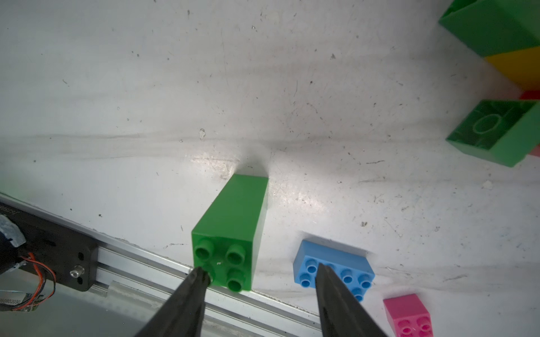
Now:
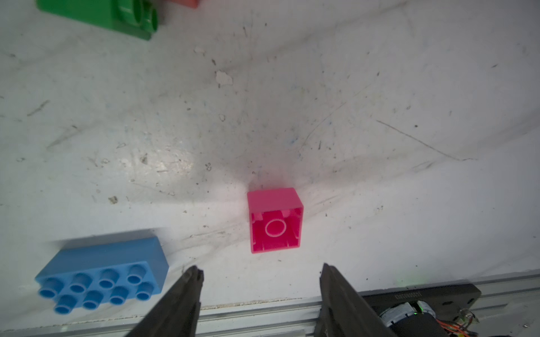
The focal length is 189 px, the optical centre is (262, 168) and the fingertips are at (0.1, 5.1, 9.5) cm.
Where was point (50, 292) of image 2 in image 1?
[314, 269]
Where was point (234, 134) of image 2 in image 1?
[468, 216]
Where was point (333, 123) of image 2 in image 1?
out of view
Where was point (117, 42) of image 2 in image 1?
[446, 148]
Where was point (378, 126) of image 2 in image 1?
out of view
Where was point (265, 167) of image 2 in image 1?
[471, 244]
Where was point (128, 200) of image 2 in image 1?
[372, 227]
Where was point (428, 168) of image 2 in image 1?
out of view
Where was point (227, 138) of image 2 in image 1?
[462, 217]
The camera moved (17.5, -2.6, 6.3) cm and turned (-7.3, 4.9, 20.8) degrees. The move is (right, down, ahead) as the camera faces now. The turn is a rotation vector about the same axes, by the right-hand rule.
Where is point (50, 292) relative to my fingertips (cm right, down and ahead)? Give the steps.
In image 1: (314, 269)
Lens distortion: small
Without the rotation = (314, 269) rotated by (7.3, -4.9, -20.8) degrees = (321, 218)
Parallax in x = 321 - 50 = 271 px
Pixels from centre = 321 - 262 = 59 px
Depth = (focal length · move right - pixels from centre · move ahead) / parallax = (189 · 17.5 - 59 · 6.3) / 271 = (3307.5 - 371.7) / 271 = 2935.8 / 271 = 10.8 cm
Right of the camera ≈ -12.2 cm
Down from the camera ≈ 6.6 cm
Offset = (right, down, depth) - fingertips = (-12.2, 6.6, 10.8) - (0.1, 5.1, 9.5) = (-12.3, 1.5, 1.3) cm
Would closing now pinch that exact spot? no
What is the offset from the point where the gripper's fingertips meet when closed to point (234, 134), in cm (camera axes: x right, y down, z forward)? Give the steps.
In image 1: (468, 216)
Lens distortion: small
Without the rotation = (468, 216) rotated by (7.3, -4.9, -20.8) degrees = (435, 122)
Parallax in x = 435 - 234 = 201 px
Pixels from centre = 435 - 262 = 173 px
Depth = (focal length · move right - pixels from centre · move ahead) / parallax = (189 · 17.5 - 173 · 6.3) / 201 = (3307.5 - 1089.9) / 201 = 2217.6 / 201 = 11.0 cm
Right of the camera ≈ -1.7 cm
Down from the camera ≈ -1.8 cm
Offset = (right, down, depth) - fingertips = (-1.7, -1.8, 11.0) - (0.1, 5.1, 9.5) = (-1.8, -6.9, 1.5) cm
Would closing now pinch that exact spot? no
